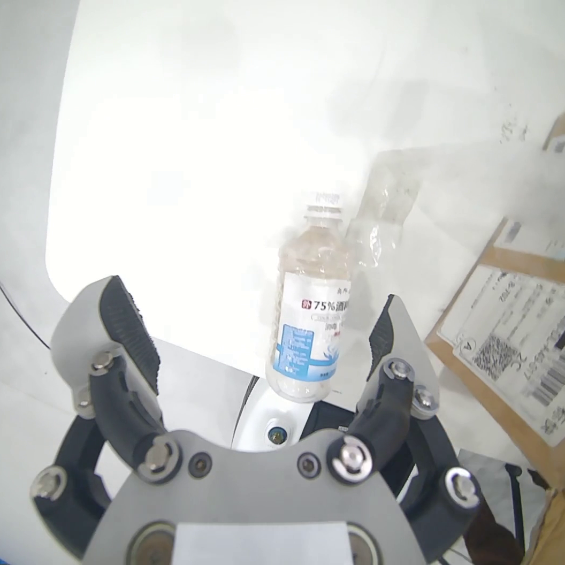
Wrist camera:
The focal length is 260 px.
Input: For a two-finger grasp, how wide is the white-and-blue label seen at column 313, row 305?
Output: 5.0cm
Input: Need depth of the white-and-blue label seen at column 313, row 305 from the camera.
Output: 19.9cm
